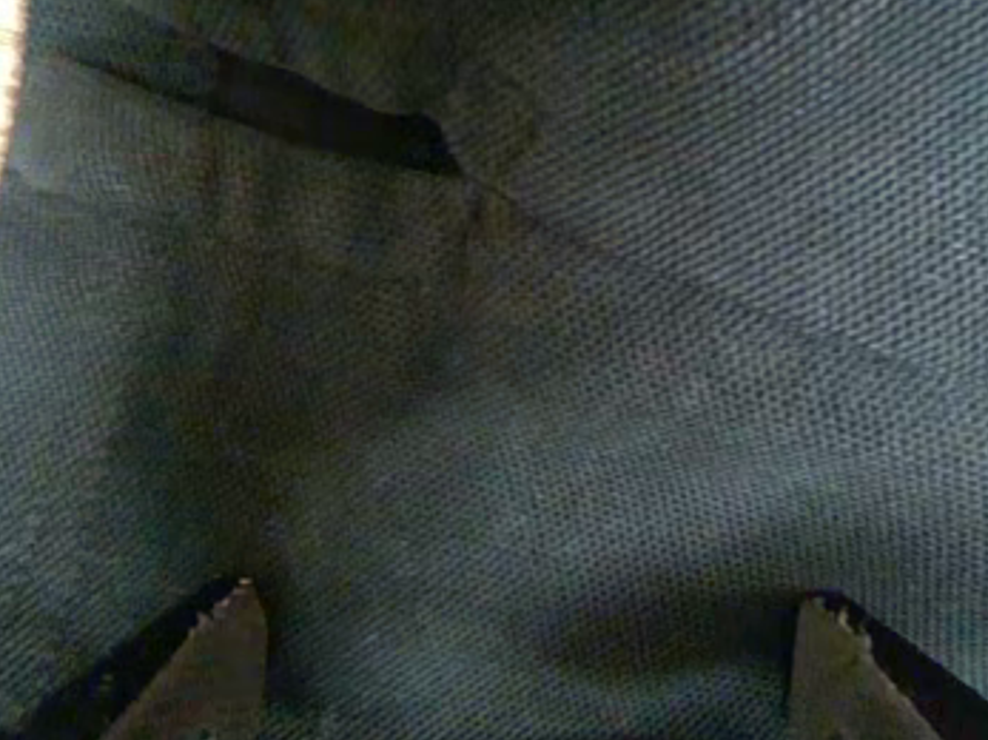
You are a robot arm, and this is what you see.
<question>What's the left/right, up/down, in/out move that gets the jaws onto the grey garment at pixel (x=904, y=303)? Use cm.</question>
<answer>The move is 3.6 cm right, 3.4 cm up and 0.8 cm forward.</answer>
